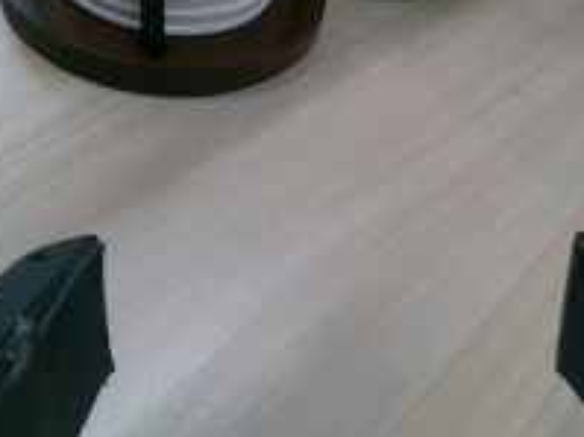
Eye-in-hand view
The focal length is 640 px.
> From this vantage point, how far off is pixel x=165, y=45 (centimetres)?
18.3
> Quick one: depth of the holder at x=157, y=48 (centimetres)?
18.1
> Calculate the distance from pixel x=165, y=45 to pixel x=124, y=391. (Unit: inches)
3.9
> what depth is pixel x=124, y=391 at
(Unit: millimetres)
130
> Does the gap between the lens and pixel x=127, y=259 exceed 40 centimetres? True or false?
false
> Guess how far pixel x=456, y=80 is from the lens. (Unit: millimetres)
225
